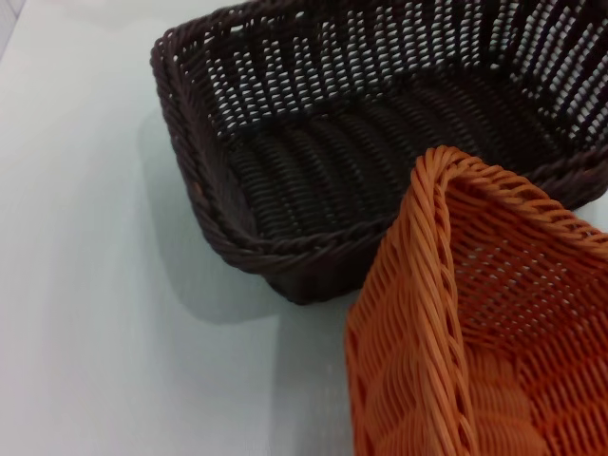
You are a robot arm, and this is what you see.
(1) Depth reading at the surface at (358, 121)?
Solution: 19.3in
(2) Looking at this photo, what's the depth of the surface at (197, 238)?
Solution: 17.3in
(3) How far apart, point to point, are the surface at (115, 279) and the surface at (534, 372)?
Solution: 11.3in
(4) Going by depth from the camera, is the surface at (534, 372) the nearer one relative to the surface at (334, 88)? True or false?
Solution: True
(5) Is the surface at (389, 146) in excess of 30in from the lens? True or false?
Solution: False
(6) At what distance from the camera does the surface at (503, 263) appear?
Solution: 12.7in
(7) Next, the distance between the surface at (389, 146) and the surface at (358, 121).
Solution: 1.6in
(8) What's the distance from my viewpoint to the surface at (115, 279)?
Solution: 16.6in
